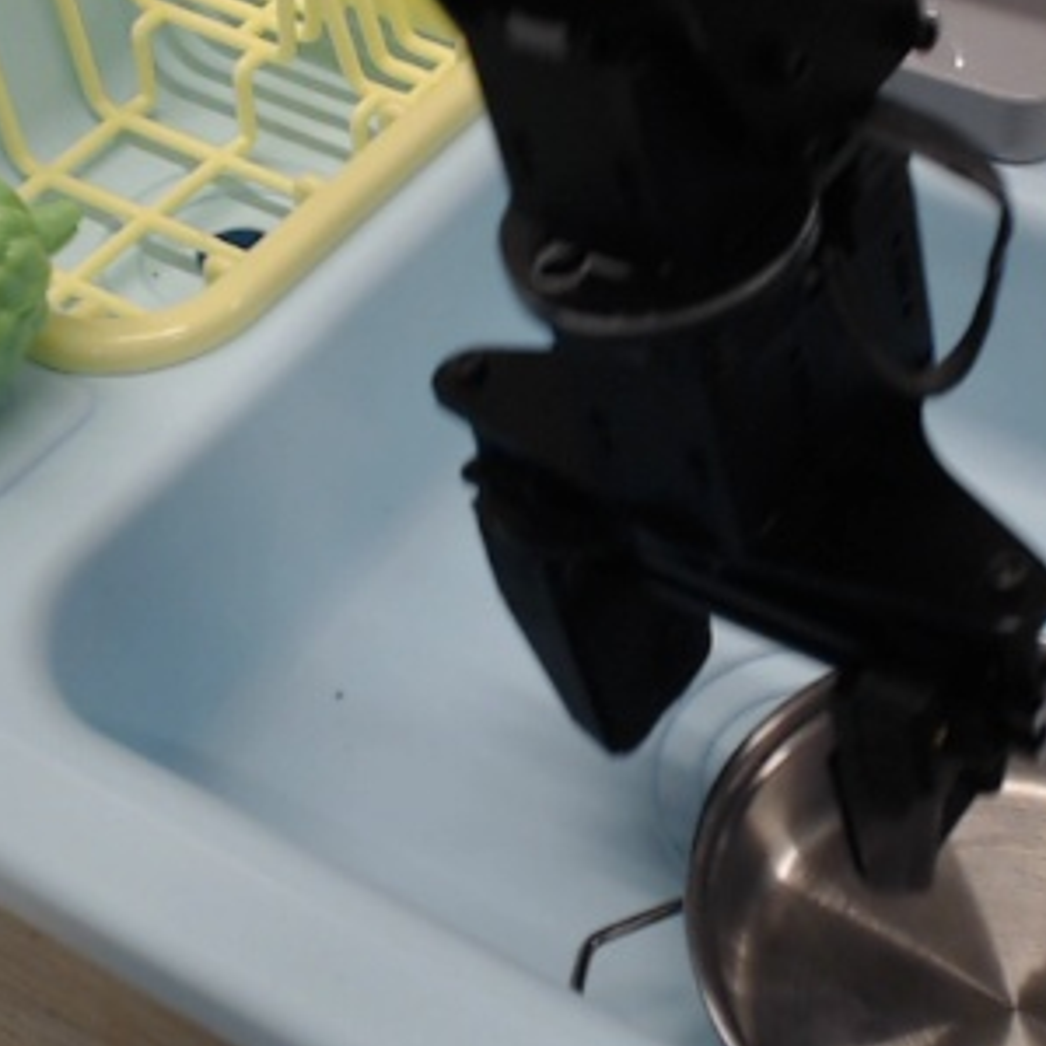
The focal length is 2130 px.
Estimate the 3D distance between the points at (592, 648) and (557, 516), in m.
0.02
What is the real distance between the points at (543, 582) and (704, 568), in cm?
2.6
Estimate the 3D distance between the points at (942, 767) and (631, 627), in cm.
6.6
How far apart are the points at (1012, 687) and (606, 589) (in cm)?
7.3
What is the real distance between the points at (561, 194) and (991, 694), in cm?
8.6
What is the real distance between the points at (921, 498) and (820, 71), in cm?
6.5
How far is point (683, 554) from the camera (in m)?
0.28
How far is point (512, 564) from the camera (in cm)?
31.6
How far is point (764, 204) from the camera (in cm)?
25.4
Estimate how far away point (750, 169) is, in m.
0.25
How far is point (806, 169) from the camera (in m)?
0.24
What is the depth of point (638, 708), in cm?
34.2
